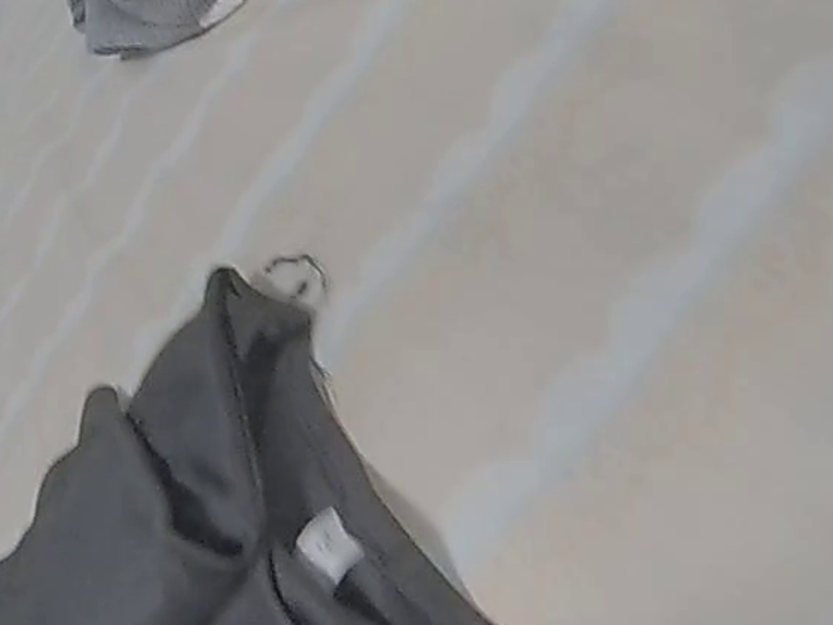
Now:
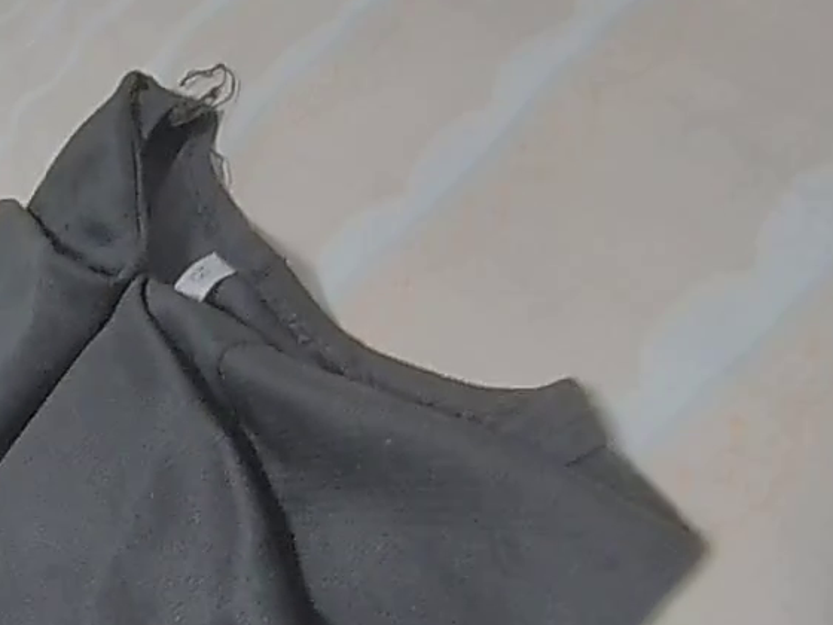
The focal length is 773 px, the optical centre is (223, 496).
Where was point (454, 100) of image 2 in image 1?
[569, 336]
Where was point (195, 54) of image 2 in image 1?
[274, 232]
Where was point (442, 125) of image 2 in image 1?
[560, 369]
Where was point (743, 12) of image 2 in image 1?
out of view
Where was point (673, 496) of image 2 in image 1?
out of view
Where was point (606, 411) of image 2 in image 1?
out of view
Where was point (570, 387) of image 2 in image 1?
out of view
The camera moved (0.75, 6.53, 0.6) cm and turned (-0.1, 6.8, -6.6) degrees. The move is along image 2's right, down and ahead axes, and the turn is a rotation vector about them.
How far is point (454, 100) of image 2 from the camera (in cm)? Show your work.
Same point in image 1: (569, 336)
Lens distortion: too large to triangulate
Depth by eye ≈ 16.8 cm
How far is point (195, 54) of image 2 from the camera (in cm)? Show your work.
Same point in image 1: (274, 232)
Lens distortion: too large to triangulate
Depth by eye ≈ 25.1 cm
